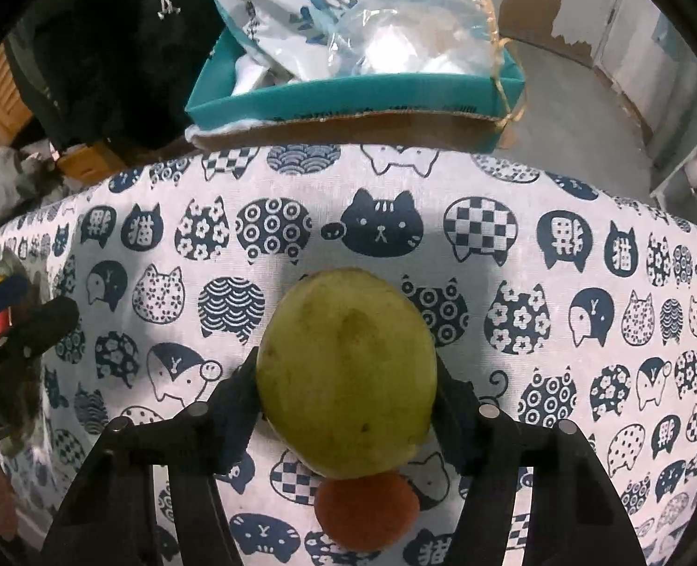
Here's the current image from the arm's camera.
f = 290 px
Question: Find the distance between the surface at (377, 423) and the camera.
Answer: ~0.071 meters

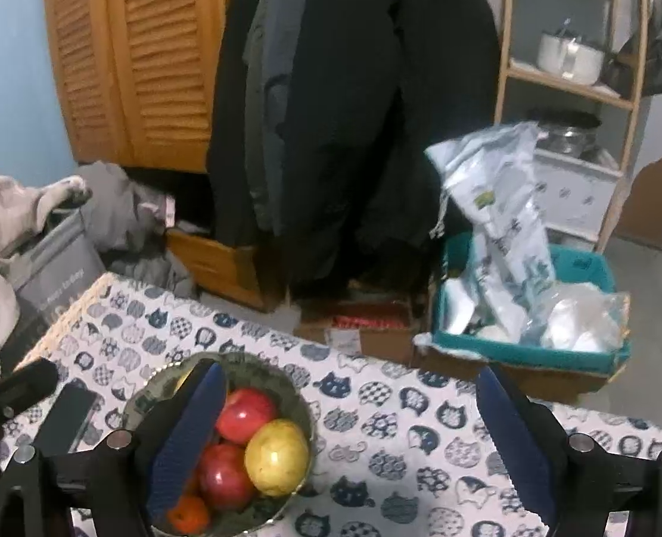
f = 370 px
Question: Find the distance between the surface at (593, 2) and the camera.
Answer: ~0.567 meters

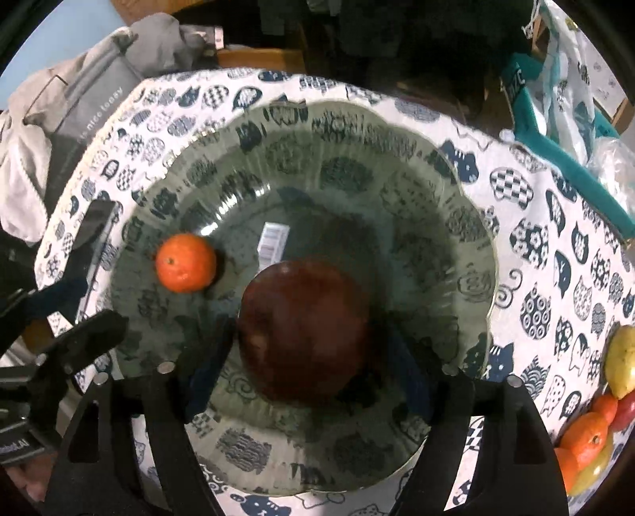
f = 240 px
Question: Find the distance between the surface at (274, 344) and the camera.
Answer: ~0.106 meters

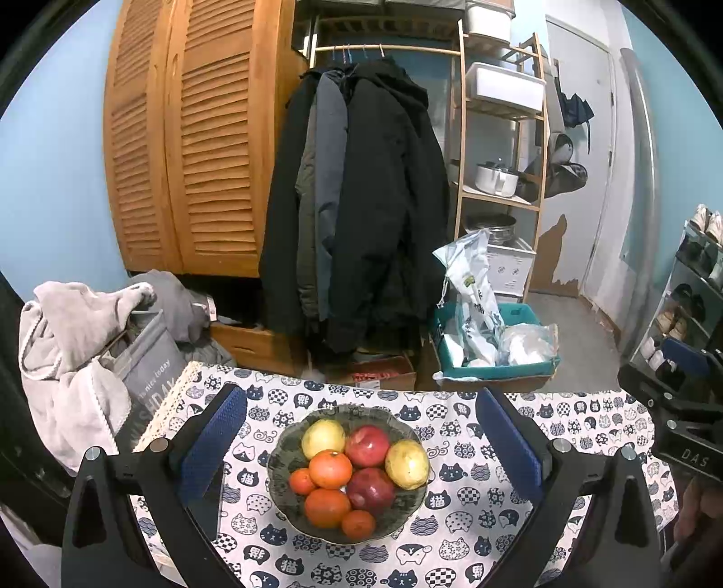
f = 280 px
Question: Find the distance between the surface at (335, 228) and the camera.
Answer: ~0.594 meters

